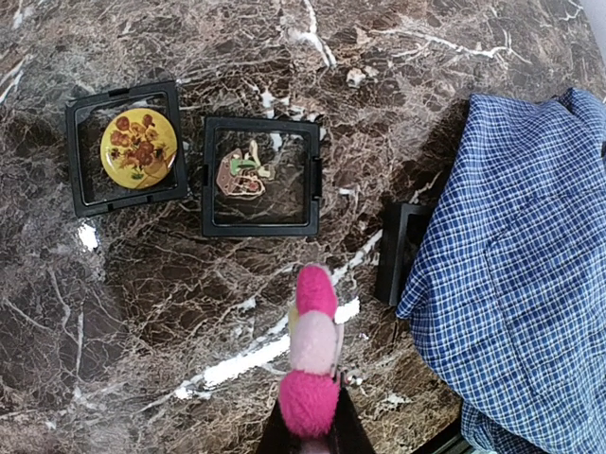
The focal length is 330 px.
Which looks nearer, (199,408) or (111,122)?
(111,122)

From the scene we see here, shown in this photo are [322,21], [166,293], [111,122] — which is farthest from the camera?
[322,21]

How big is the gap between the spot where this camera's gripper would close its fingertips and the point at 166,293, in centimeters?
12.0

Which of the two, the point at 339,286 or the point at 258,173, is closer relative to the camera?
the point at 258,173

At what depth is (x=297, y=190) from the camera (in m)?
0.20

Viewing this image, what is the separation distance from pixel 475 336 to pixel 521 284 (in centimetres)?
4.8

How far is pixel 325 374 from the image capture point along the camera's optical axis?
0.230 feet

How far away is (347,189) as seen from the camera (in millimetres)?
212

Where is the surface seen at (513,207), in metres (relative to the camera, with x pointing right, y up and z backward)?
(0.155, 0.012, -0.199)

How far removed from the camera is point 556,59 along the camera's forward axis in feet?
0.99

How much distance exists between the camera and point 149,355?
17.7cm

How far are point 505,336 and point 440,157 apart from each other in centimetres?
14.2

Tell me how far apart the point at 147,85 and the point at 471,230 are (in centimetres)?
21.9

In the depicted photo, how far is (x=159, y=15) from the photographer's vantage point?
6.58 inches

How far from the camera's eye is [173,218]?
0.18 meters

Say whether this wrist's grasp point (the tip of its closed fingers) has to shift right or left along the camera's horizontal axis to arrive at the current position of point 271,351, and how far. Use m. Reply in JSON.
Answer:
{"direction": "left", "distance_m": 0.020}

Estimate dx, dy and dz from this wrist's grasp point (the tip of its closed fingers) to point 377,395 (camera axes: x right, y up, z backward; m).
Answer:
(0.060, -0.082, -0.137)

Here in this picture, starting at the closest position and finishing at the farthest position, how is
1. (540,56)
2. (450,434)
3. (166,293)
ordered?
(166,293)
(450,434)
(540,56)

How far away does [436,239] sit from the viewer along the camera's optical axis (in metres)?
0.19

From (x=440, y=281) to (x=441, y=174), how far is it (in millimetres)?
94

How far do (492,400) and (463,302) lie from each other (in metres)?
0.07

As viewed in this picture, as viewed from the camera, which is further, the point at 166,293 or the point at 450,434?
the point at 450,434

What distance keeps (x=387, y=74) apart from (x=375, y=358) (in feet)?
0.70

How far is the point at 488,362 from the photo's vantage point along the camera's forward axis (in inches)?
6.70

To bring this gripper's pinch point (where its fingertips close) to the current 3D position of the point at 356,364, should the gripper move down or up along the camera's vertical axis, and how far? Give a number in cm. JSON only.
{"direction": "down", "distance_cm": 4.9}

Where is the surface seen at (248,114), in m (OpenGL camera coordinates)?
(-0.031, 0.067, -0.190)

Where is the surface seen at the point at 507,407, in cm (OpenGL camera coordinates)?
(13.3, -11.6, -15.5)
